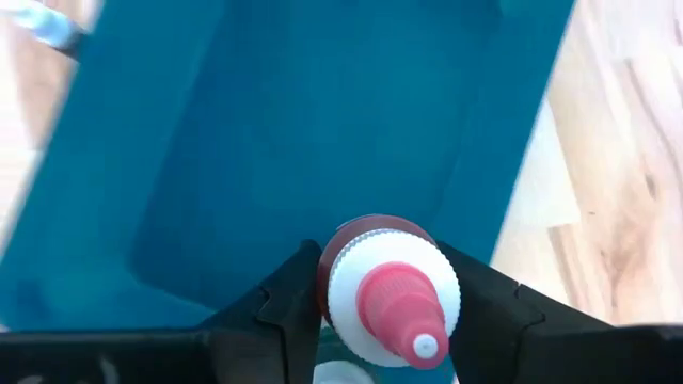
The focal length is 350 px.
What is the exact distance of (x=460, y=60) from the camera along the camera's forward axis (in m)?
0.208

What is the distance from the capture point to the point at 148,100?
0.179 meters

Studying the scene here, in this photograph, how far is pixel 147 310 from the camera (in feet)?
0.591

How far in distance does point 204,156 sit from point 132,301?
88 millimetres

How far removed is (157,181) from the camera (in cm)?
20.5

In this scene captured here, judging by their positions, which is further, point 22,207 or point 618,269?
point 618,269

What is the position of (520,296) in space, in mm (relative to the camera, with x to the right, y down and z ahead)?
(35, 20, 68)

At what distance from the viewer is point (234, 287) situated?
201 mm

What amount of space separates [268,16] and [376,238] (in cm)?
18.8

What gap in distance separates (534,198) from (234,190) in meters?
0.177

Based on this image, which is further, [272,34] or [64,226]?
[272,34]

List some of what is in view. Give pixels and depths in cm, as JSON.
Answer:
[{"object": "food coloring bottle", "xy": [386, 293], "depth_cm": 6.5}, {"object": "white ribbed cap", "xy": [352, 288], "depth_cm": 7.3}]

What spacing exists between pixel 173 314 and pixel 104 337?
176 millimetres

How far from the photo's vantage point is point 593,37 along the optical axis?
8.20 inches

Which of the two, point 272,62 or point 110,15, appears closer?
point 110,15

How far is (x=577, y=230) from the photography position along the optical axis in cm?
20.2

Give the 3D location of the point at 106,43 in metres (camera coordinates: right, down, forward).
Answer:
(-0.100, -0.064, 0.145)

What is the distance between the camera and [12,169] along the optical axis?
0.207m
